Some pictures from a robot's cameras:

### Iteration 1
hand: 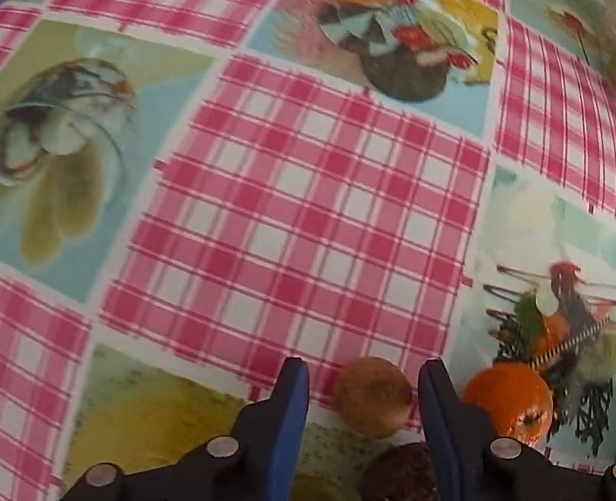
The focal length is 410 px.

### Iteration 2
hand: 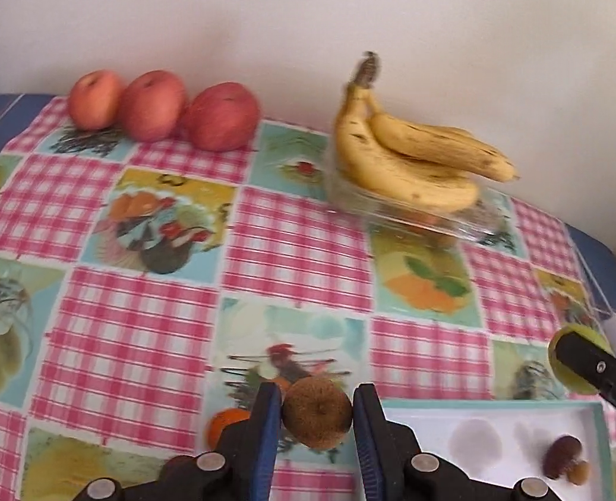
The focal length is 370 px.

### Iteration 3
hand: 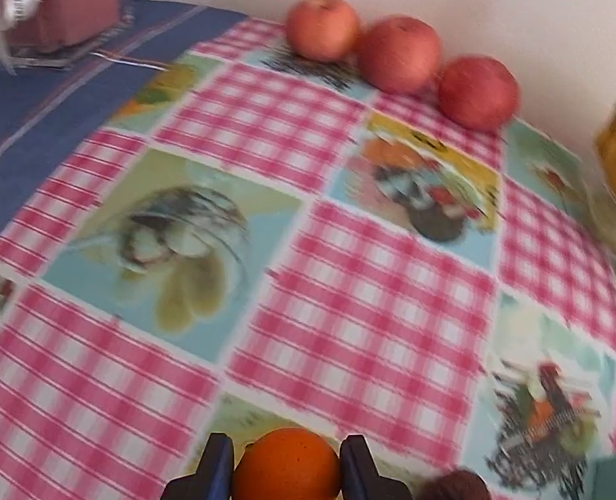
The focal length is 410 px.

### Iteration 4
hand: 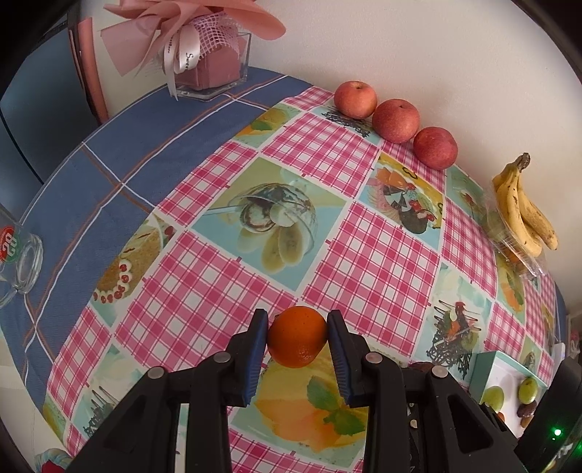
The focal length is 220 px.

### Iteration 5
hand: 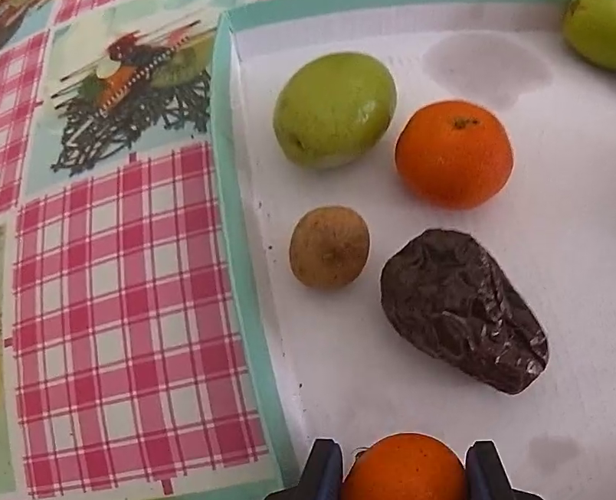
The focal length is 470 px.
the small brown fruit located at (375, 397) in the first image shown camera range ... 4.6 inches
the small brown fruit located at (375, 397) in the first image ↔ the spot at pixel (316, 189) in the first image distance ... 3.1 inches
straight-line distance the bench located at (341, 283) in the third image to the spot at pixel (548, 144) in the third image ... 12.6 inches
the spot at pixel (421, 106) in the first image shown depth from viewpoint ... 6.7 inches
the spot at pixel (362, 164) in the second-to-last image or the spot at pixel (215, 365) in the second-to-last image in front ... the spot at pixel (215, 365) in the second-to-last image
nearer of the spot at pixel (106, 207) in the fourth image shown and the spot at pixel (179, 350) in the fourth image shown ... the spot at pixel (179, 350) in the fourth image shown
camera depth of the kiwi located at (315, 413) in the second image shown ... 4.3 inches
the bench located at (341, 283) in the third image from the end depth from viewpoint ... 8.6 inches
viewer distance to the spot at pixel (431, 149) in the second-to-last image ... 10.4 inches
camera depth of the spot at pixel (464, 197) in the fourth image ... 11.5 inches
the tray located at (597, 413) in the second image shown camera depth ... 10.7 inches
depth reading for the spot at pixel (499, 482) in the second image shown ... 8.9 inches
